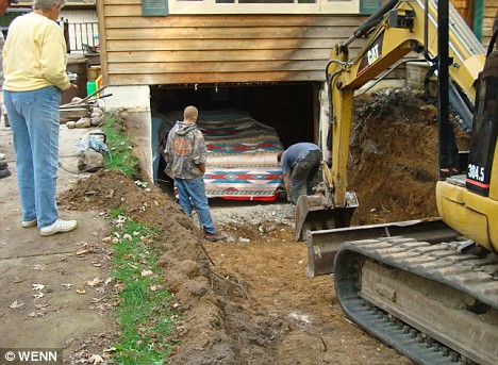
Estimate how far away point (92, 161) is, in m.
7.816
